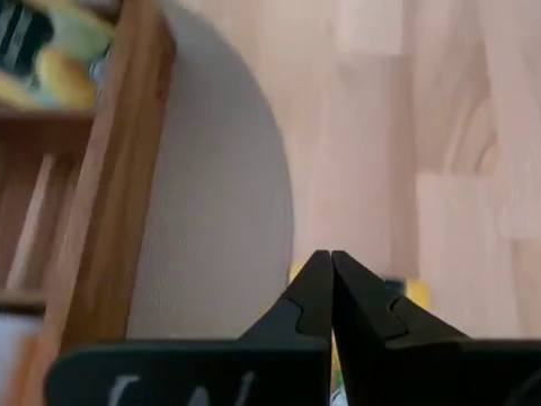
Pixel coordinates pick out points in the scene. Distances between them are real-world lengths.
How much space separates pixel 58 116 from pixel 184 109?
70 millimetres

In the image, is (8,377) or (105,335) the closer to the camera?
(8,377)

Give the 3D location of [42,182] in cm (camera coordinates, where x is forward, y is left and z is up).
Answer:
(19.5, 11.7, 1.1)

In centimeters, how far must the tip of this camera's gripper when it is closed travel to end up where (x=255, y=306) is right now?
7.4

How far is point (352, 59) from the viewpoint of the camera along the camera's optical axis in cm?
21.9

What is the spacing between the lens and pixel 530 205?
17.9 centimetres

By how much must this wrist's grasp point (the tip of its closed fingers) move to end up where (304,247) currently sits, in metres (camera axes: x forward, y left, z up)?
(0.072, 0.001, -0.002)

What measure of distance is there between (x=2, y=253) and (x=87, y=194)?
72mm

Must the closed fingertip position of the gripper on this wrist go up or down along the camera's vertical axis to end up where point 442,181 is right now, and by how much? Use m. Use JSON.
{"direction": "up", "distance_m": 0.032}

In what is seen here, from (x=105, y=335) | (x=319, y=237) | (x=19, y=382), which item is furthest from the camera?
(x=319, y=237)

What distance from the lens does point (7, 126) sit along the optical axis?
166 millimetres

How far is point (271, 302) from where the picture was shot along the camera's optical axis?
0.172 meters

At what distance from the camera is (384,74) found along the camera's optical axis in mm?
213

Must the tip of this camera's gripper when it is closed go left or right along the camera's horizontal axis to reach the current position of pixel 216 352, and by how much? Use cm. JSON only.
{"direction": "left", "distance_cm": 2.4}

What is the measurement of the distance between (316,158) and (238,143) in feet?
0.143

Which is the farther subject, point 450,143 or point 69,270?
point 450,143

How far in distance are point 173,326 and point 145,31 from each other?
0.480 feet

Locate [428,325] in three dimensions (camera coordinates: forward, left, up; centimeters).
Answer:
(6.0, -2.7, -2.1)

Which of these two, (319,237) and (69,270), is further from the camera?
(319,237)

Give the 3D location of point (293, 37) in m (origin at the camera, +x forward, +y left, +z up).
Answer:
(0.228, -0.015, 0.103)

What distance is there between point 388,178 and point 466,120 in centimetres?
6.0

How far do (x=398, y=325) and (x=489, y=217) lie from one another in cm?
14.9

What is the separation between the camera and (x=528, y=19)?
221 mm

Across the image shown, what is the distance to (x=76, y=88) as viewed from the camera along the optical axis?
0.585 ft

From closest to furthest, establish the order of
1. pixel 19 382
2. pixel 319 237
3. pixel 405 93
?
pixel 19 382 < pixel 319 237 < pixel 405 93

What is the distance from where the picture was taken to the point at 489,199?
0.596 ft

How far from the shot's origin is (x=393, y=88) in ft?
0.688
